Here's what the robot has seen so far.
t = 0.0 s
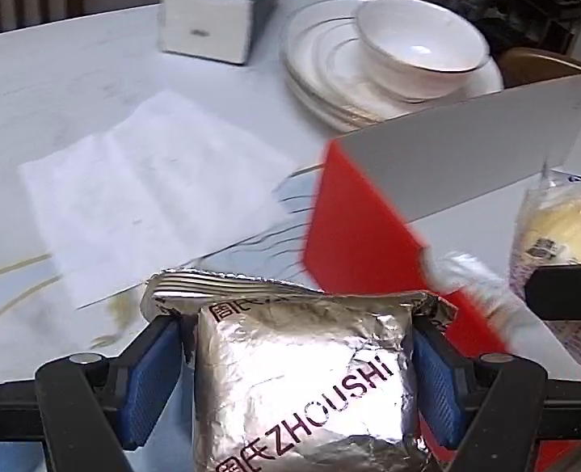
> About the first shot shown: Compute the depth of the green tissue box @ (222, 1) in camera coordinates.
Roughly 51.0 cm from the viewpoint.
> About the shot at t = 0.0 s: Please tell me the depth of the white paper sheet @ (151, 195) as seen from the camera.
Looks like 43.2 cm.
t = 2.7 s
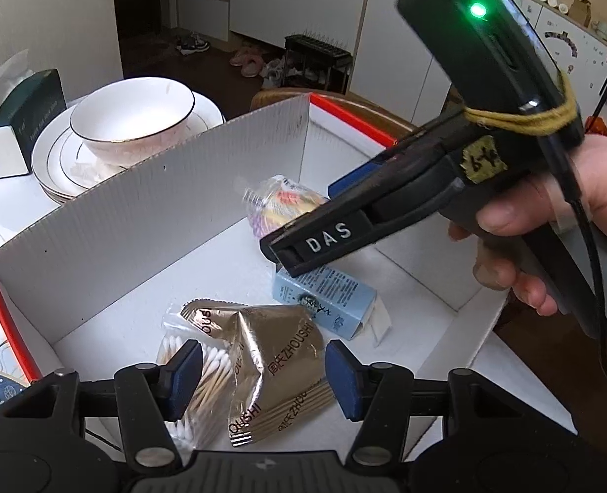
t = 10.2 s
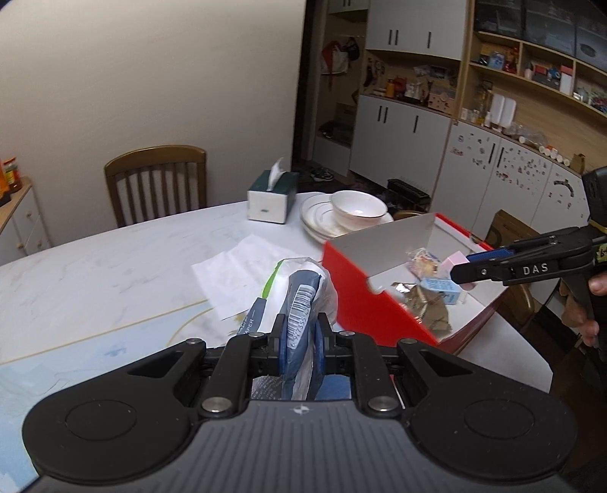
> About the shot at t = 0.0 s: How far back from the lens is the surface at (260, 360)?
The depth is 13.3 cm.
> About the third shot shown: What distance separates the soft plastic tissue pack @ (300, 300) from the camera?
14.3 cm or so.
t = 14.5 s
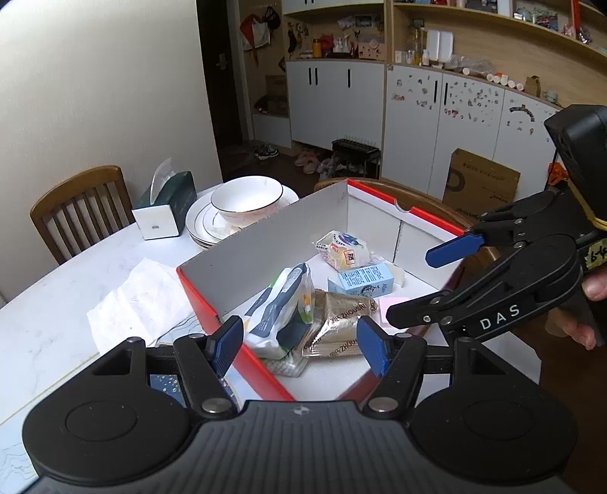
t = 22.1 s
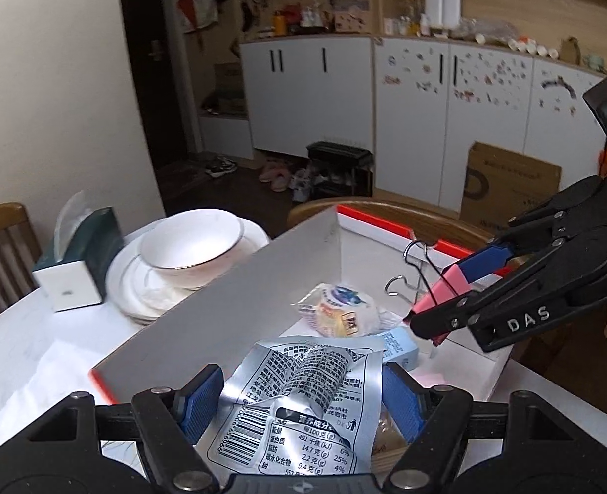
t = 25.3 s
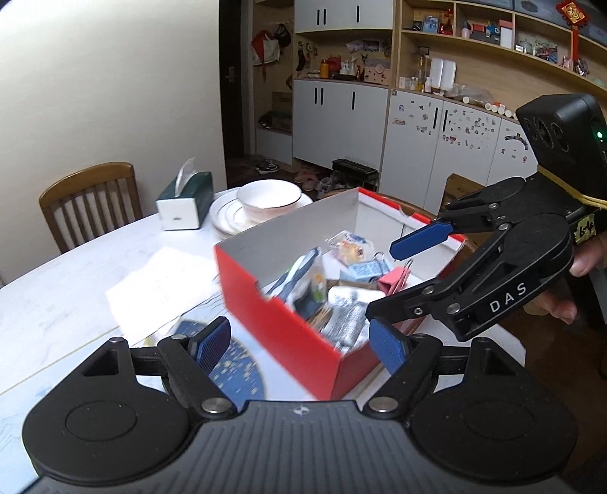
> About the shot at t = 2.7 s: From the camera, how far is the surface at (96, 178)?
Close to 30.2 cm.
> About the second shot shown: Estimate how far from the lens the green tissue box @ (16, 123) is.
I'd say 29.8 cm.
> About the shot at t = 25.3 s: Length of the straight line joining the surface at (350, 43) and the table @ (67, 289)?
It comes to 270.5 cm.
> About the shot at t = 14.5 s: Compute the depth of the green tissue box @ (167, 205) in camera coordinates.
Its depth is about 46.8 cm.
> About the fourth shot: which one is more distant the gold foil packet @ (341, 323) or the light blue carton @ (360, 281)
That's the light blue carton.
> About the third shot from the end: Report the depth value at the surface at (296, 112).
237.0 cm.
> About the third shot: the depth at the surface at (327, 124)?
Looks like 292.1 cm.
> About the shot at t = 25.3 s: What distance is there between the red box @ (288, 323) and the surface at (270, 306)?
About 2.8 cm, straight-line.
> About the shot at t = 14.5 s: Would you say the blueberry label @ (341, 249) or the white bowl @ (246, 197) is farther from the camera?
the white bowl
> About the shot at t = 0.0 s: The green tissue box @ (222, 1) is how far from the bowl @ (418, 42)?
Straight line: 17.9 cm.
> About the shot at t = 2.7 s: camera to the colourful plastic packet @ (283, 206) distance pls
The depth is 28.7 cm.
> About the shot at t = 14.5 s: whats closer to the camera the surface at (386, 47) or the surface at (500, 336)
The surface at (500, 336) is in front.
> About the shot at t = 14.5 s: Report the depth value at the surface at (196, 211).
I'd estimate 48.5 cm.
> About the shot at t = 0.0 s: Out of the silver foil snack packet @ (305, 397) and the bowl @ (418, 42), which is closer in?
The silver foil snack packet, I think.
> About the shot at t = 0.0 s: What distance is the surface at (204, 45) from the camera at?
The camera is 54.7 cm from the surface at (204, 45).
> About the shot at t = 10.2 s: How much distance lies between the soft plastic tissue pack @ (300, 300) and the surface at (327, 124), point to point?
Estimated: 314.3 cm.
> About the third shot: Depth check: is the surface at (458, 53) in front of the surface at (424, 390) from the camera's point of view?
No
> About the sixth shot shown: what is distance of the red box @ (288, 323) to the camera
The depth is 26.1 cm.
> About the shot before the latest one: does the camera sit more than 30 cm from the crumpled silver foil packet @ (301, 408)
No
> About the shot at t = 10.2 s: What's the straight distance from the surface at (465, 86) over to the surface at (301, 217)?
Approximately 193.1 cm.
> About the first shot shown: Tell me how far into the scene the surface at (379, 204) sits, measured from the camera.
Depth: 31.0 cm.
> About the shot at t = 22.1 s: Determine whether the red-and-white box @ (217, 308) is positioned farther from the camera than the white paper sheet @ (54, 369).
No
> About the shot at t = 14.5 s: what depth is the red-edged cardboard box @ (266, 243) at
Around 36.5 cm.
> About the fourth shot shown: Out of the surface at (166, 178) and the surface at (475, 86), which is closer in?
the surface at (166, 178)
